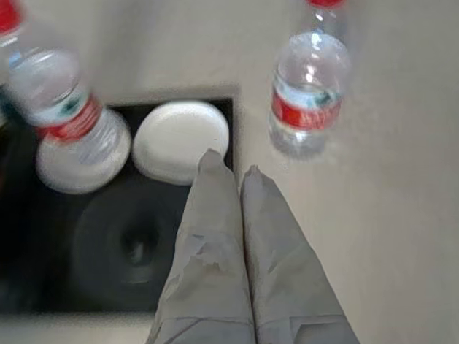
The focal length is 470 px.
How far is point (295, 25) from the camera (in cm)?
53.9
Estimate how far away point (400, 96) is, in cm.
47.8
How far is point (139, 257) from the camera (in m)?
0.435
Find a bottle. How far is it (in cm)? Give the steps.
Pixel: (314, 61)
Endpoints: (282, 48), (350, 65)
Apparent size = √((350 − 282)² + (65 − 48)²) = 70 px
Real size ≈ 5.3 cm
Distance = focal length × real size / apparent size = 470 × 5.3 / 70 = 35.6 cm
